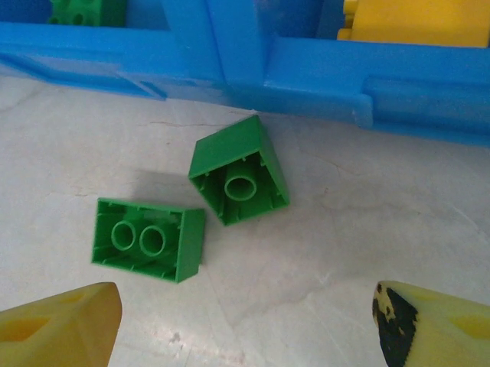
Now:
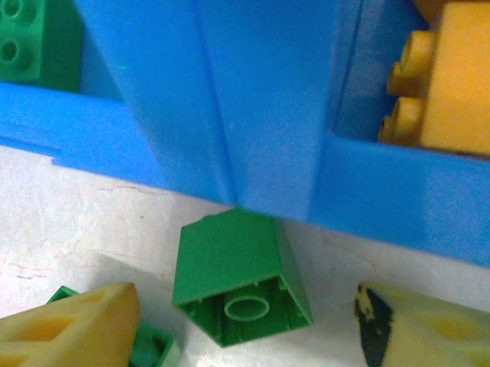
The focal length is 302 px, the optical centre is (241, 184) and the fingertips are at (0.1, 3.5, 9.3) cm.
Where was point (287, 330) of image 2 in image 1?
[271, 210]
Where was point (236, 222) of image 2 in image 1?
[233, 130]
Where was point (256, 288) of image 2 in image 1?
[245, 167]
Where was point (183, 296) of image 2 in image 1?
[195, 171]
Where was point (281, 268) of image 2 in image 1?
[260, 146]
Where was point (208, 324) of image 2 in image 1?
[213, 199]
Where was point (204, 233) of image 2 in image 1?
[210, 140]
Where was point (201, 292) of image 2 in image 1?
[208, 167]
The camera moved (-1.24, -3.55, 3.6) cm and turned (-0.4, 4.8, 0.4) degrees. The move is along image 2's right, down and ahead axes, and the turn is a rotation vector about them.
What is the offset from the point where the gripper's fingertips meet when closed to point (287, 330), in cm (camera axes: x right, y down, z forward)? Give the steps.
In image 1: (271, 210)
Lens distortion: small
Without the rotation = (271, 210) rotated by (0.4, -4.8, -0.4) degrees = (246, 208)
Disparity in y = 208 - 330 = -122 px
Pixels from centre = 208 - 184 = 24 px
Depth = (focal length · move down - pixels from centre · move ahead) / disparity = (302 · (-3.55) - 24 · 3.6) / (-122) = (-1072.1 - 86.4) / (-122) = -1158.5 / (-122) = 9.5 cm
Right of the camera = (x - centre x) · depth / focal length = (287 - 241) · 9.5 / 302 = 1.4 cm
Down from the camera = (y - centre y) · depth / focal length = (330 - 184) · 9.5 / 302 = 4.6 cm
Offset = (right, down, depth) - fingertips = (1.4, 4.6, 9.5) - (0.1, 3.5, 9.3) = (1.3, 1.1, 0.2) cm
Between the fingers? maybe
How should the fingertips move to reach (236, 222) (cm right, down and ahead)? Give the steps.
In image 1: (233, 130)
Lens distortion: small
Without the rotation = (233, 130) rotated by (0.4, -4.8, -0.4) degrees = (207, 128)
Disparity in y = 128 - 222 = -94 px
Pixels from centre = 128 - 184 = -56 px
Depth = (focal length · move down - pixels from centre · move ahead) / disparity = (302 · (-3.55) - (-56) · 3.6) / (-94) = (-1072.1 - (-201.6)) / (-94) = -870.5 / (-94) = 9.3 cm
Right of the camera = (x - centre x) · depth / focal length = (236 - 241) · 9.3 / 302 = -0.2 cm
Down from the camera = (y - centre y) · depth / focal length = (222 - 184) · 9.3 / 302 = 1.2 cm
Offset = (right, down, depth) - fingertips = (-0.2, 1.2, 9.3) - (0.1, 3.5, 9.3) = (-0.3, -2.3, 0.0) cm
Between the fingers? no
